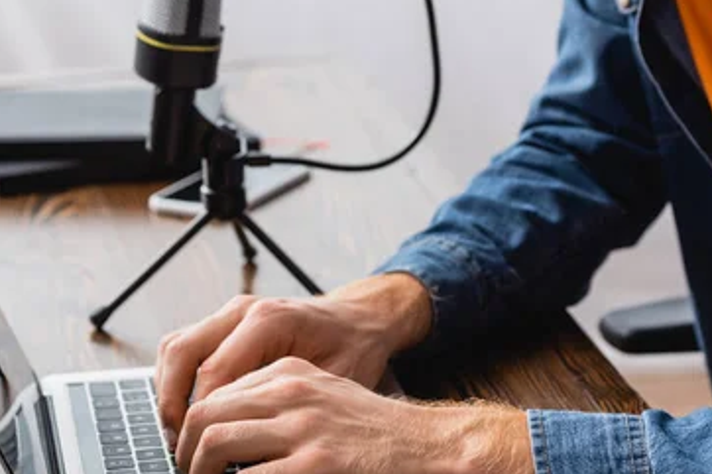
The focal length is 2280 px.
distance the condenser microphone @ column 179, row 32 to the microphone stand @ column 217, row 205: 0.4 feet.
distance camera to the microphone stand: 5.0 feet.
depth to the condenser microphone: 4.7 feet.
